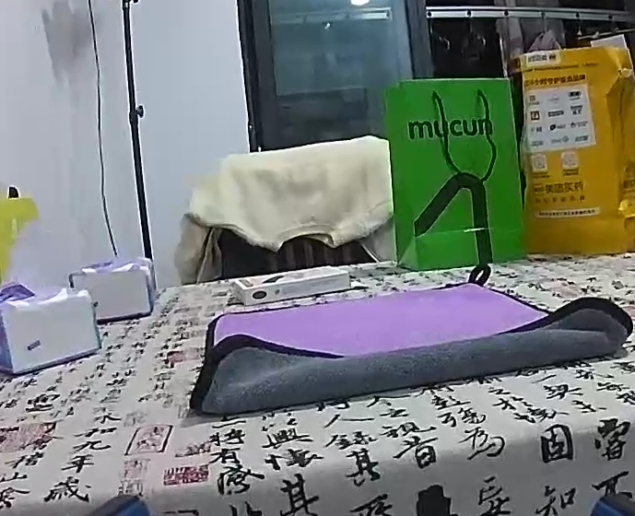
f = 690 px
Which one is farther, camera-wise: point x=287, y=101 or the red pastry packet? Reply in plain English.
I'd need a view that shows the red pastry packet, and this one doesn't.
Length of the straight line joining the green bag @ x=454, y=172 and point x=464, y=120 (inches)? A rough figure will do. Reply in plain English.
Roughly 3 inches.
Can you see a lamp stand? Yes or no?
Yes
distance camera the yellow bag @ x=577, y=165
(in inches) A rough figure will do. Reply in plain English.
It's 37 inches away.
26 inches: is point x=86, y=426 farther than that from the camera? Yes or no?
No
